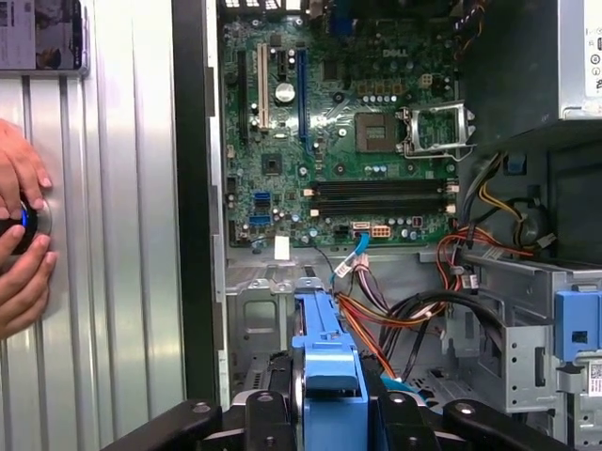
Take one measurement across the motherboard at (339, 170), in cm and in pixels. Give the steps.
True span ≈ 21.7 cm
Edges: (339, 37), (339, 243)
Span in pixels = 243 - 37 = 206 px
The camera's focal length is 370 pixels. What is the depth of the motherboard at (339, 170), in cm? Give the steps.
Depth = focal length * true span / span in pixels = 370 * 21.7 / 206 = 39.0 cm
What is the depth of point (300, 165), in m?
0.390
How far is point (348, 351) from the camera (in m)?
0.131
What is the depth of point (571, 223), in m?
0.373
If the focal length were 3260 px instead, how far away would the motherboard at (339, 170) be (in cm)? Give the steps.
Depth = focal length * true span / span in pixels = 3260 * 21.7 / 206 = 343.4 cm
